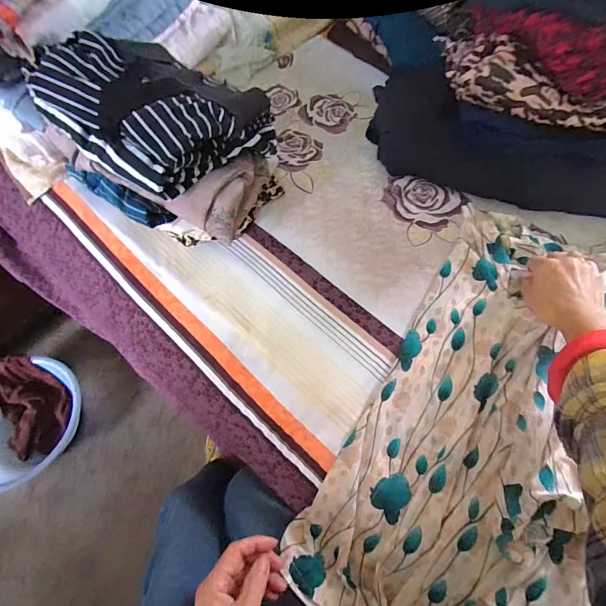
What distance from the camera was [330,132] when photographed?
0.700 meters

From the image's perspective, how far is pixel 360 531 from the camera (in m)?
0.412

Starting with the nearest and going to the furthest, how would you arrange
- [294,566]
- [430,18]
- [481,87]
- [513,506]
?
[513,506] → [294,566] → [481,87] → [430,18]

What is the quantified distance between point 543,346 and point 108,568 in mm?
1160

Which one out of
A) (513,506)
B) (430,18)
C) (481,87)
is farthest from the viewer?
(430,18)

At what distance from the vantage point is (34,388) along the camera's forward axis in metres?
1.039

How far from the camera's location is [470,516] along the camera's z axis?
14.95 inches

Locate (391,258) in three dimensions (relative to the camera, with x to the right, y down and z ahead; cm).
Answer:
(13.3, -6.7, 52.8)

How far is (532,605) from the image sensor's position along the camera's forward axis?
1.174 feet

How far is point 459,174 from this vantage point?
0.625 metres

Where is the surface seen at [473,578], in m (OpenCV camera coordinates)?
(0.179, 0.290, 0.371)

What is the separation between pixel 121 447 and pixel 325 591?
2.701 ft

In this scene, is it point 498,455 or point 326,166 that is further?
point 326,166

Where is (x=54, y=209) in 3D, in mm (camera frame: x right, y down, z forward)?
(-422, -159, 599)

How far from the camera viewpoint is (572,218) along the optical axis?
561 mm

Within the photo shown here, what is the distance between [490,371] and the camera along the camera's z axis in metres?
0.438

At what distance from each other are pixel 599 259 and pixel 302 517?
542 millimetres

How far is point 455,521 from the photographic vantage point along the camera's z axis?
38.2 centimetres

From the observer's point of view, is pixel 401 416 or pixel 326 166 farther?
pixel 326 166

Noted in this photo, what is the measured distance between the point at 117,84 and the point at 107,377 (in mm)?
855

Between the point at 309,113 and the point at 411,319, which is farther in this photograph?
the point at 309,113

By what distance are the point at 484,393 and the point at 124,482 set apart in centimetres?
101.5

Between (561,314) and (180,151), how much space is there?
18.54 inches
